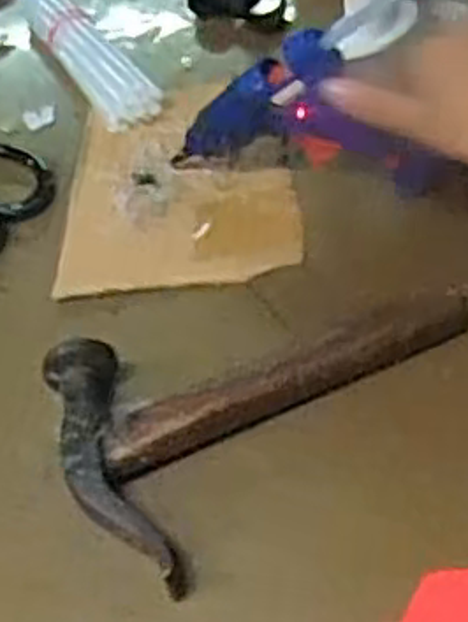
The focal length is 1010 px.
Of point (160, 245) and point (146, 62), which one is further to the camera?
point (146, 62)

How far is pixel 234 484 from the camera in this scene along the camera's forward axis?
1.449 feet

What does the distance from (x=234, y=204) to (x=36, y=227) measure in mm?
113

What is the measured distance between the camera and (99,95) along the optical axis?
62.5 cm

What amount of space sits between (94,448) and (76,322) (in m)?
0.101

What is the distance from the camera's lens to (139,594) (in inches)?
16.60

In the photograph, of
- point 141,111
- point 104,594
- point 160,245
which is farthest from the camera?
point 141,111

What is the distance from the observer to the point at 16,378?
1.660 ft

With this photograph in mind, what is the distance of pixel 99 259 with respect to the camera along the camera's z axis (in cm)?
53.9

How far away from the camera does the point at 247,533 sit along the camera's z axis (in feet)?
1.401

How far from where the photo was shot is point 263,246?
52.8 cm

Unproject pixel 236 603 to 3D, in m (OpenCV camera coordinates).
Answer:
(0.002, 0.111, 0.409)

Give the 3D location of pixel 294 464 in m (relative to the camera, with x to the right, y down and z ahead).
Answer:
(0.027, 0.065, 0.443)

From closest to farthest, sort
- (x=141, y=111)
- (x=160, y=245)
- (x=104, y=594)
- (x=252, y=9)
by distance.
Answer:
(x=104, y=594)
(x=160, y=245)
(x=141, y=111)
(x=252, y=9)

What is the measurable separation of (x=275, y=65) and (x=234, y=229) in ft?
0.298

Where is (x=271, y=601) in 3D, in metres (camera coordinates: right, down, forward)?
(0.016, 0.110, 0.405)

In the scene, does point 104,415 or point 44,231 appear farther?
point 44,231

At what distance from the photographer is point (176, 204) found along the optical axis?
0.562 m

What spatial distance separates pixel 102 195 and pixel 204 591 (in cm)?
24.4

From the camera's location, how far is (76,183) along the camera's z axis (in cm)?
58.6

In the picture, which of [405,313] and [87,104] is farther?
[87,104]

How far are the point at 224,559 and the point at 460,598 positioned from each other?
0.096 m

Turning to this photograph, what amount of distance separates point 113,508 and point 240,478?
55mm
